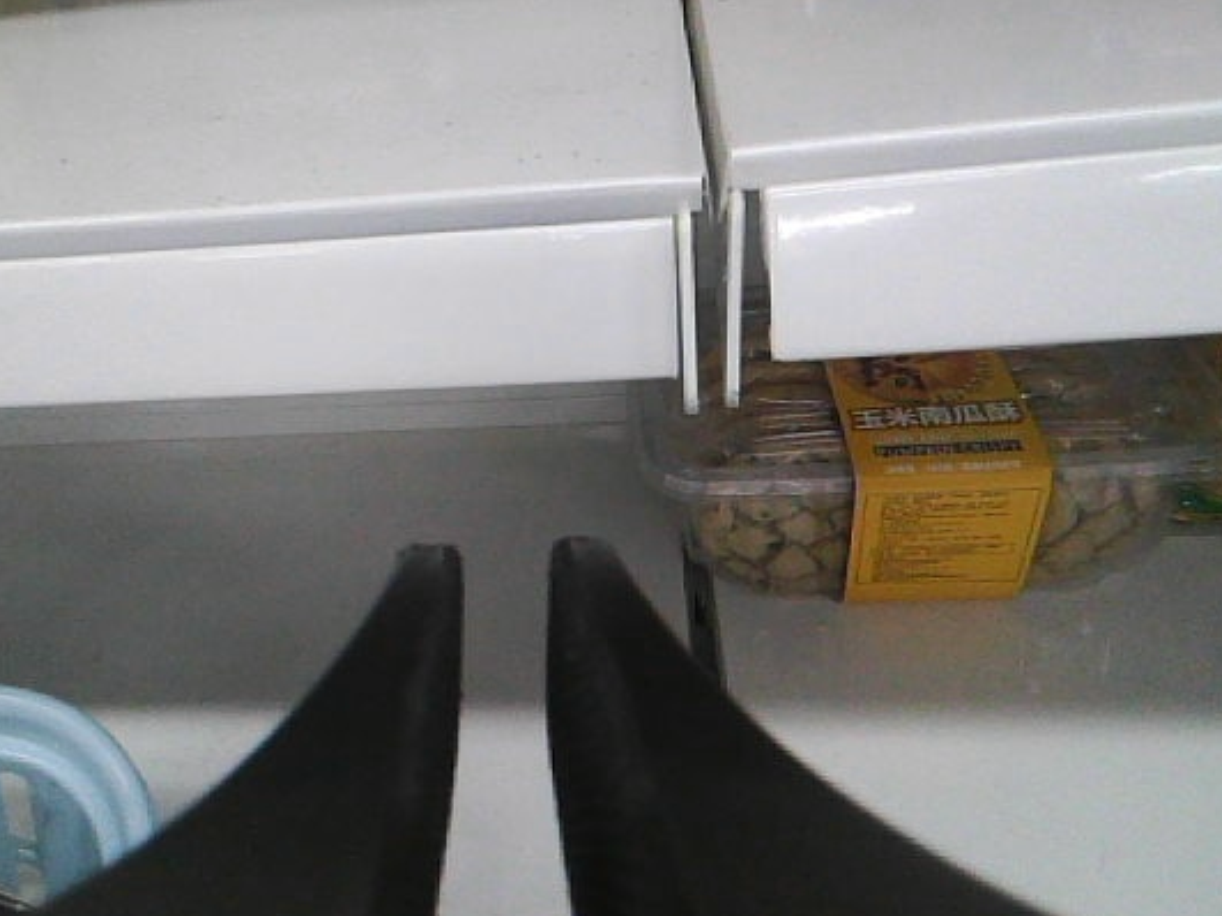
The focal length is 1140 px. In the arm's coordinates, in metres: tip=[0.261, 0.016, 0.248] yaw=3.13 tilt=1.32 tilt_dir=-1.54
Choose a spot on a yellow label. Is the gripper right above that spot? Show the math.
Yellow label: at (923, 484)
Spot straight below the gripper: below the image
Gap right in the image ≈ 0.138 m
Gap up in the image ≈ 0.245 m
Image right, in the arm's axes = (cos(yaw), sin(yaw)) = (cos(3.13), sin(3.13)) = (-1.000, 0.012)
Image up, in the arm's axes = (-sin(yaw), cos(yaw)) = (-0.012, -1.000)
Move = gap right × image right + gap up × image up = 0.138 × (-1.000, 0.012) + 0.245 × (-0.012, -1.000) = (-0.141, -0.243) m
Goal = tip + move = (0.261, 0.016) + (-0.141, -0.243) = (0.120, -0.227) m
Length of the move = √((-0.141)² + (-0.243)²) = 0.281 m
Lined up (within 0.02 m)? 0.281 ≥ 0.02, so no
